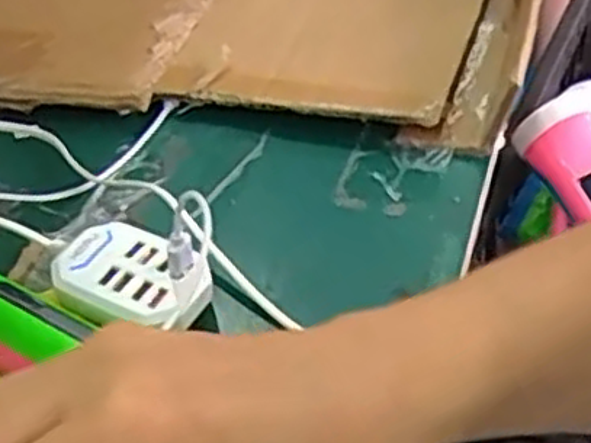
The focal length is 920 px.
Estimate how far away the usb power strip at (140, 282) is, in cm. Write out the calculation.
Endpoints: (49, 268), (211, 281)
Actual size ≈ 7.7 cm
Size in the image = √((211 - 49)² + (281 - 268)²) = 163 px
Distance from the camera = focal length · actual size / size in the image = 920 · 7.7 / 163 = 43.5 cm
